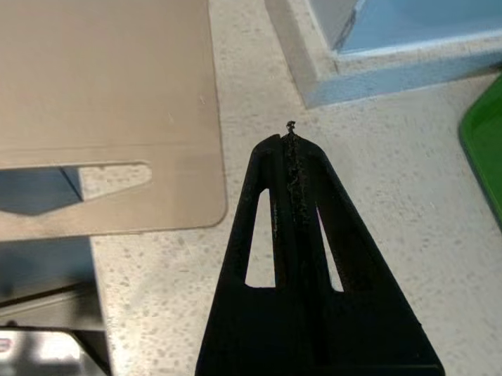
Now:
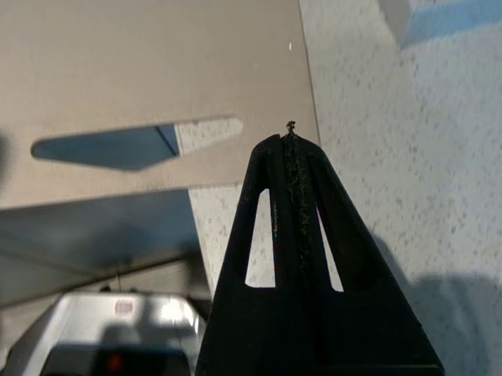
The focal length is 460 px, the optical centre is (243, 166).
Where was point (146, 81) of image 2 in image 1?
[51, 120]
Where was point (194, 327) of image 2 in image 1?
[79, 363]
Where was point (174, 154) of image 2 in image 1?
[79, 198]
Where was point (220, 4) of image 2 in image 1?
[134, 47]
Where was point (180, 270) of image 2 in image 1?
[68, 302]
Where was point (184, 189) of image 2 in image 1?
[86, 236]
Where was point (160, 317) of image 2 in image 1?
[42, 354]
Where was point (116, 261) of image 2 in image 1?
out of view
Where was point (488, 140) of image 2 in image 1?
[378, 200]
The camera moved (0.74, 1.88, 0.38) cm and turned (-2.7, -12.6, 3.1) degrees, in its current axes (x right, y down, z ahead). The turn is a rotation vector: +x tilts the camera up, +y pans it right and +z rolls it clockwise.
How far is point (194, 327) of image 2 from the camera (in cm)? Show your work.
In image 1: (79, 363)
Lens distortion: small
Without the rotation = (79, 363) rotated by (2.7, 12.6, -3.1) degrees = (198, 334)
Disparity in y = 334 - 327 = 7 px, too small to triangulate
Depth by eye ≈ 84.4 cm
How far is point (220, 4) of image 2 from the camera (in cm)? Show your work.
In image 1: (134, 47)
Lens distortion: small
Without the rotation = (134, 47) rotated by (2.7, 12.6, -3.1) degrees = (230, 31)
Disparity in y = 31 - 4 = 27 px
Pixels from centre = 31 - 166 = -135 px
Depth = (focal length · move down - pixels from centre · move ahead) / disparity = (460 · 1.88 - (-135) · 0.38) / 27 = (864.8 - (-51.3)) / 27 = 916.1 / 27 = 33.9 cm
